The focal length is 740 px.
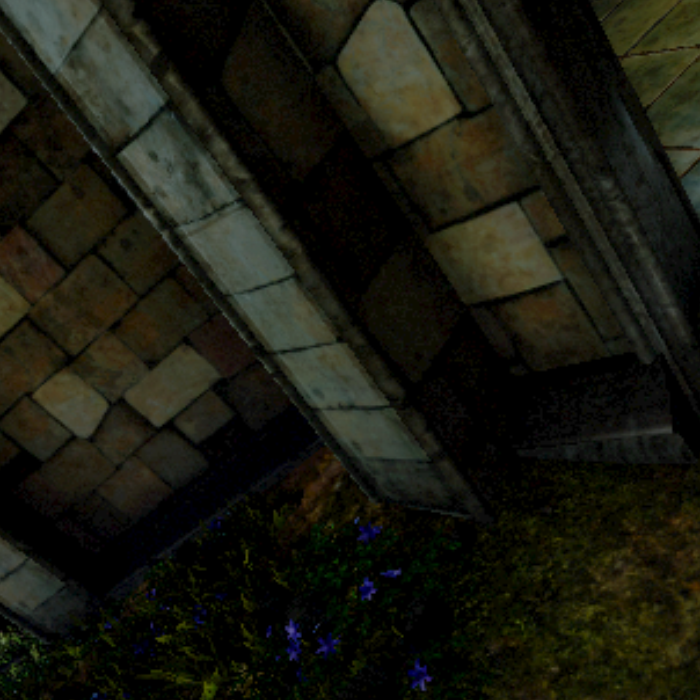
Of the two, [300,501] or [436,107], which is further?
[300,501]

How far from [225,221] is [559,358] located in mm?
1816

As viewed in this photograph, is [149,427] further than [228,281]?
Yes

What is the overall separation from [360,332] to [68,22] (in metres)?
1.68

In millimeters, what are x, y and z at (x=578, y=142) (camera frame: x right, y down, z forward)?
(902, -783, 3072)

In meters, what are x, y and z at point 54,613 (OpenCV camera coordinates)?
(-2.49, 2.24, 6.02)

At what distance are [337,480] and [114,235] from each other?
7.46ft

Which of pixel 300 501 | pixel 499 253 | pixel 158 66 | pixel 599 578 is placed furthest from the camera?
pixel 300 501

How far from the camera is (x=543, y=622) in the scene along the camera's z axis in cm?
317

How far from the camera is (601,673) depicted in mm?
2844

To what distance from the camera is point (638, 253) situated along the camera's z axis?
3253mm

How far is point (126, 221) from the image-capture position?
208 inches

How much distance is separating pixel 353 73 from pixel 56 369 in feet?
11.3

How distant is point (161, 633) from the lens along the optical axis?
4666 millimetres

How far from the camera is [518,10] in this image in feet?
9.44

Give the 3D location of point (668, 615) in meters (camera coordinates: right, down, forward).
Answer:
(1.33, 1.12, 2.93)

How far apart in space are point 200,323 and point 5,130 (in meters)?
1.69

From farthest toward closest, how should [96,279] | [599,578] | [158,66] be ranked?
[96,279] > [599,578] > [158,66]

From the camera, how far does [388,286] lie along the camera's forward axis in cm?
367

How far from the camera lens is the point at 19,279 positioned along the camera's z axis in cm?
543

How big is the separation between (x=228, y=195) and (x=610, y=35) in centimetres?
597

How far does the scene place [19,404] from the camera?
5.80 metres

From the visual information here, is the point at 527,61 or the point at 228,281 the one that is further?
the point at 228,281
